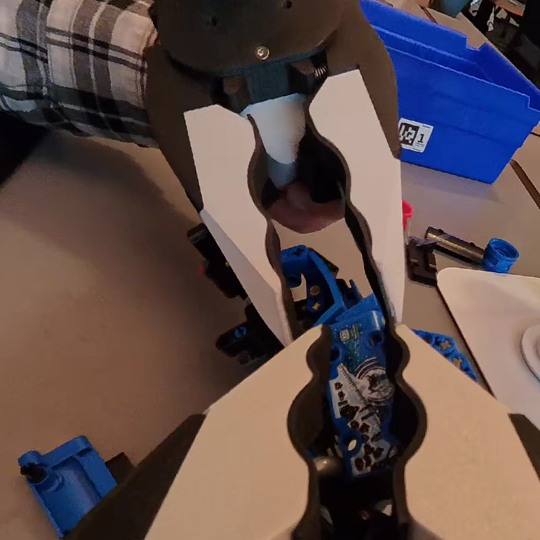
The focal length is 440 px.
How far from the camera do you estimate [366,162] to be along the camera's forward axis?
0.179 m

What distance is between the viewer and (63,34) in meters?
0.317

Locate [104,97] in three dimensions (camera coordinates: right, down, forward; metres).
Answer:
(-0.092, -0.096, 0.323)

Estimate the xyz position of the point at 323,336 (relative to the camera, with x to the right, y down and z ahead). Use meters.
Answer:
(0.016, 0.019, 0.120)

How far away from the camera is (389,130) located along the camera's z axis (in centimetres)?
18.2

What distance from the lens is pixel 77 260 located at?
0.299 m

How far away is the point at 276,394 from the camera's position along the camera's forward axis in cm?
9.7

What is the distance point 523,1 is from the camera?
4.221 m

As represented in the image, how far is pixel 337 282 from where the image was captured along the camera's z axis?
174 millimetres

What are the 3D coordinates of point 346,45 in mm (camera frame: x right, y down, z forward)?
(35, -86, 198)

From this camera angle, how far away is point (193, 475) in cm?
7.6

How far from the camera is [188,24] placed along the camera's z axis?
20.6 centimetres
